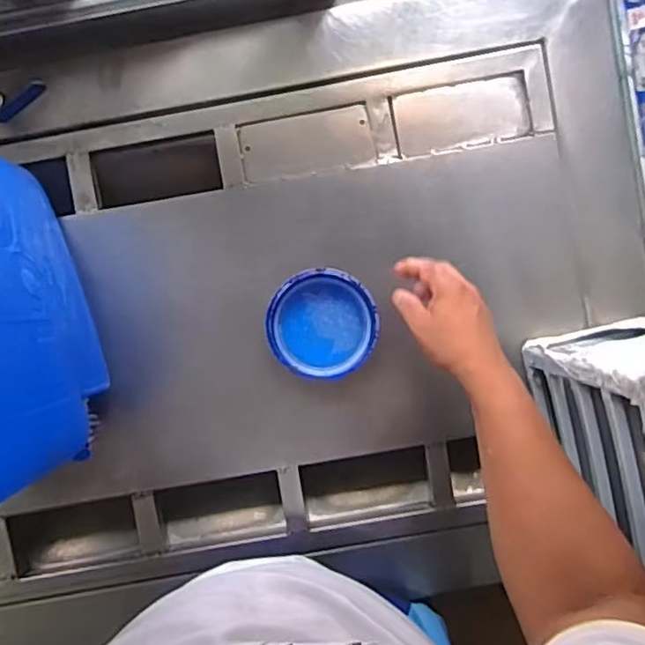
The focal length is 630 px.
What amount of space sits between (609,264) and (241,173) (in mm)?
446

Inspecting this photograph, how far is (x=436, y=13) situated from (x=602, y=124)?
0.763 feet

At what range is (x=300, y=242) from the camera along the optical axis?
0.745m

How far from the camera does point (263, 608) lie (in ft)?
1.431

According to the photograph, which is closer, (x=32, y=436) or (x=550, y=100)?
(x=32, y=436)

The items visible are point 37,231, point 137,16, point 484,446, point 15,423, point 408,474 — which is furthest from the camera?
point 408,474

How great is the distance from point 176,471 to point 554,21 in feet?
2.282

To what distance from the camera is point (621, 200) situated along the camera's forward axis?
0.740 meters

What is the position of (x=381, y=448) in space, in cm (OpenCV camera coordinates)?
(7.2, 15.3, 76.4)

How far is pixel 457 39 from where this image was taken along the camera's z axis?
0.730 meters

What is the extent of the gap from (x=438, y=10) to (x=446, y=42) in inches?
1.53

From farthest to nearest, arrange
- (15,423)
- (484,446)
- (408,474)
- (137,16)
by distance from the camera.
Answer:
1. (408,474)
2. (137,16)
3. (484,446)
4. (15,423)

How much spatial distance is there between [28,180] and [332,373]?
1.329 ft

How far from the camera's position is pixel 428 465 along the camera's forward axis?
0.759m

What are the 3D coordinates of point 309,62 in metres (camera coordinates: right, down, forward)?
(-0.015, -0.301, 0.729)

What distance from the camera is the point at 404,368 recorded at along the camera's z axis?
2.467ft

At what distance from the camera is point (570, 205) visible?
74.4 cm

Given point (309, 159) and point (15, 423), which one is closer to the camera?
point (15, 423)

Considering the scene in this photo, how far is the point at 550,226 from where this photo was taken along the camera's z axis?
0.746m

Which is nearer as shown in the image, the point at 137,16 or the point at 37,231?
the point at 37,231

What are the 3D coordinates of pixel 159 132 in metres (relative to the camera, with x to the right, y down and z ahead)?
(-0.187, -0.219, 0.726)

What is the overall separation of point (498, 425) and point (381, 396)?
9.85 inches

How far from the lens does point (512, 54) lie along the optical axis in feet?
2.407
